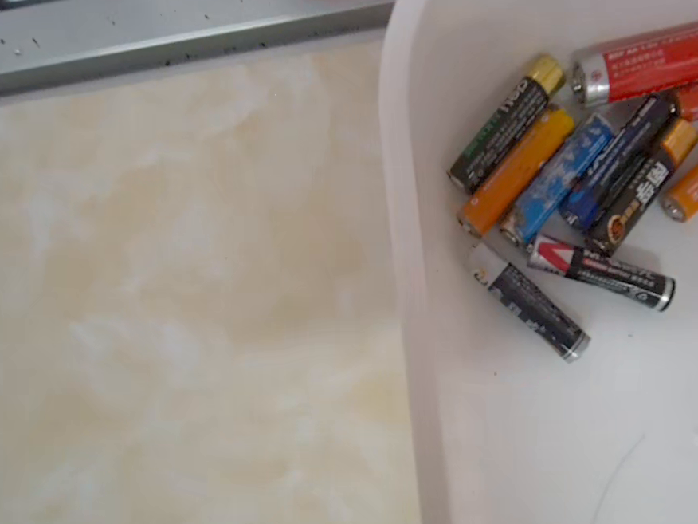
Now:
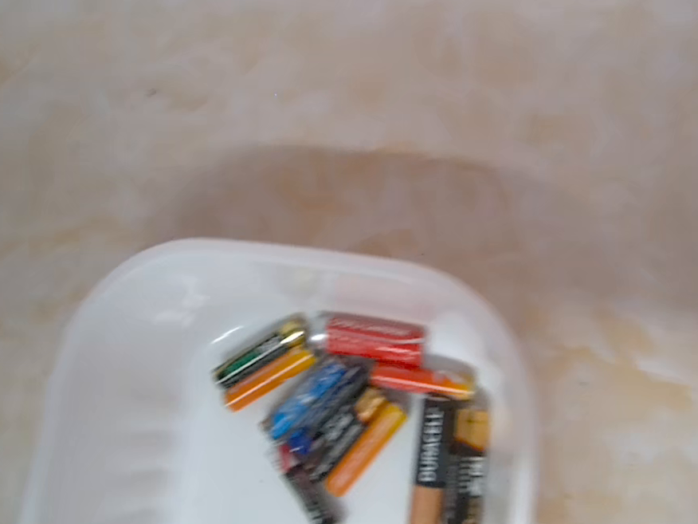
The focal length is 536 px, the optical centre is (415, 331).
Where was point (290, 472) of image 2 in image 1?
moved
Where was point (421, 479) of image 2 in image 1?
moved
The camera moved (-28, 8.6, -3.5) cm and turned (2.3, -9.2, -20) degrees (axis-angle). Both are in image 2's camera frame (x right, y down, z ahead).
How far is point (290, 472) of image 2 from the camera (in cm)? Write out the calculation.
Same point in image 1: it moved, so can't triangulate
Depth by eye ≈ 22.4 cm
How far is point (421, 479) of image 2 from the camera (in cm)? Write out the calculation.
Same point in image 1: it moved, so can't triangulate
Depth by eye ≈ 21.2 cm
